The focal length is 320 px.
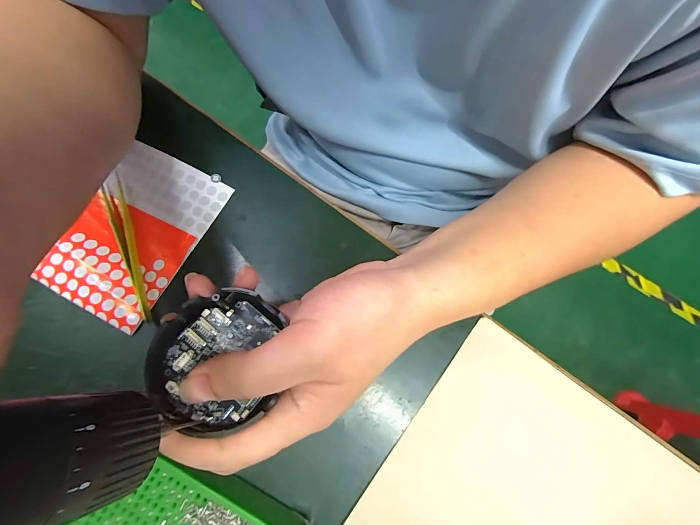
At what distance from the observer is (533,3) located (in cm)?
17.0

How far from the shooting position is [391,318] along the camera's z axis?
0.158 metres

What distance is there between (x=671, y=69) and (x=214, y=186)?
0.968 ft

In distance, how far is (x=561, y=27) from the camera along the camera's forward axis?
0.553 feet

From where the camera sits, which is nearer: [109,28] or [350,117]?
[109,28]

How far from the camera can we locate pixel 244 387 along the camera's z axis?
0.149 m

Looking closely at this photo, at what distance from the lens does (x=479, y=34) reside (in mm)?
207

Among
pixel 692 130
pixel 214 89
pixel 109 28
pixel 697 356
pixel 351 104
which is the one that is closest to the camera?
pixel 692 130

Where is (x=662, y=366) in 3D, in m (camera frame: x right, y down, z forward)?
(0.912, 0.302, 0.940)

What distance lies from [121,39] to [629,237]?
0.376m

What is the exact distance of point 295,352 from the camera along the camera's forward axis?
0.143 meters

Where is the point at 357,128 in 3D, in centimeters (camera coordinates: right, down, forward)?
(0.8, -13.0, 31.2)

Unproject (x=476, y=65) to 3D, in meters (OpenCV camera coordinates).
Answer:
(0.090, -0.141, 0.231)

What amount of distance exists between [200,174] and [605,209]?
0.293m

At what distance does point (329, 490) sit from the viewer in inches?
7.71

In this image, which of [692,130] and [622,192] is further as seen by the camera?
[622,192]

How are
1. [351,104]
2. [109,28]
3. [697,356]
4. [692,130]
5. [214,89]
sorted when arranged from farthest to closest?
[697,356] > [214,89] > [351,104] > [109,28] > [692,130]

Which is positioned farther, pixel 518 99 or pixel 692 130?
pixel 518 99

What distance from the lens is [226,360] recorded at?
0.506ft

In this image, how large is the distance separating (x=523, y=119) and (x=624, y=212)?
93 mm

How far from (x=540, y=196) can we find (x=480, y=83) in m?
0.095

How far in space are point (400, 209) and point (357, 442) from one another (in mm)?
232

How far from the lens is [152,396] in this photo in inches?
6.04
